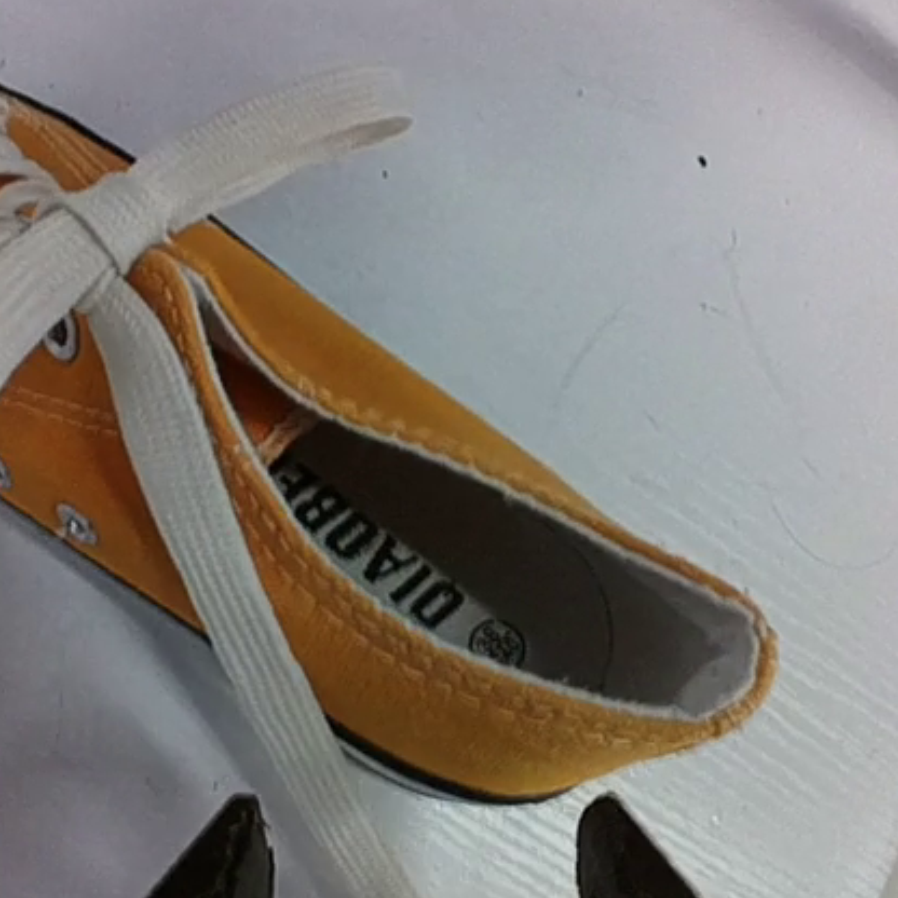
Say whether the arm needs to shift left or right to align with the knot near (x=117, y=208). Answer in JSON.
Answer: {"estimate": "left"}
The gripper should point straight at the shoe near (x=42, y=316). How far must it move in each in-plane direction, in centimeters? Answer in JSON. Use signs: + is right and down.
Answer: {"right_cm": -4.9, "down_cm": -6.7}
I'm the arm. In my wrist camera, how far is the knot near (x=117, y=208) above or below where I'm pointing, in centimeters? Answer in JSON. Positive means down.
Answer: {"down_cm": -7.9}
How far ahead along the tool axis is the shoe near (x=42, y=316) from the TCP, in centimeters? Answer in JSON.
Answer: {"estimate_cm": 1.9}
